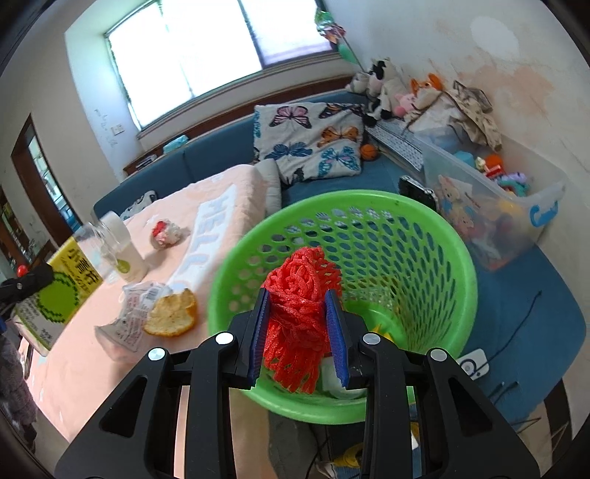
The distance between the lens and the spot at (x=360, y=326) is 89mm.
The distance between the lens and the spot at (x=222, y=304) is 224mm.
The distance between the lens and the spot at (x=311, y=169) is 1043mm.
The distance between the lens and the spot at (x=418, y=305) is 283mm.
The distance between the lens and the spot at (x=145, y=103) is 1571mm.
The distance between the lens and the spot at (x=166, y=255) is 352mm.
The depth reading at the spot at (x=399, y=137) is 837mm.
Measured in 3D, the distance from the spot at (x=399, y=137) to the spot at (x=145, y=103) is 2250mm.
